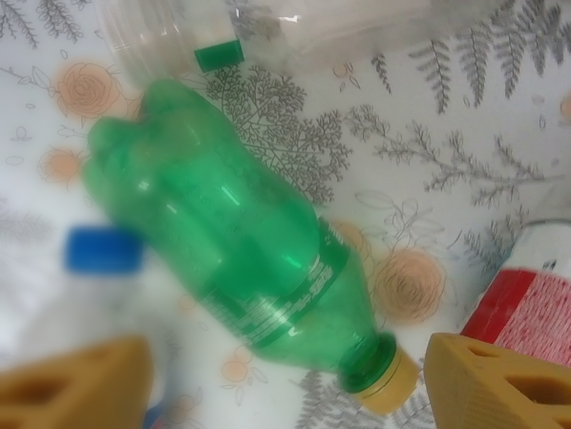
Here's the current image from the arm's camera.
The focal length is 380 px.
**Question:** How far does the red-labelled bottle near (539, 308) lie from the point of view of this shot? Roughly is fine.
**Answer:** It's roughly 6 in from the lens.

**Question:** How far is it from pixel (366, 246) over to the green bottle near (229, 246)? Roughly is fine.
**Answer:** Approximately 3 in.

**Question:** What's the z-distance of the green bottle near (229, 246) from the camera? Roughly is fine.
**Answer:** That's 5 in.

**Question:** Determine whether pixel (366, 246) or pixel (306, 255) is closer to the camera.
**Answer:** Pixel (306, 255), it seems.

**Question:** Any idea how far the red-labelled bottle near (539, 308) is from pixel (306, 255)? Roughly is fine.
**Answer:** Estimated: 4 in.

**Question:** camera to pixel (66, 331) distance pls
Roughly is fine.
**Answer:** Close to 6 in.

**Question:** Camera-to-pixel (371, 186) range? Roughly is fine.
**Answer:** The camera is 8 in from pixel (371, 186).

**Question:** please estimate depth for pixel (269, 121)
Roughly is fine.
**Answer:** It's about 7 in away.

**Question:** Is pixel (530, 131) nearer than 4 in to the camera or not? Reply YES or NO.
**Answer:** NO

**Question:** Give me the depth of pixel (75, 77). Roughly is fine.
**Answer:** Somewhere near 7 in.

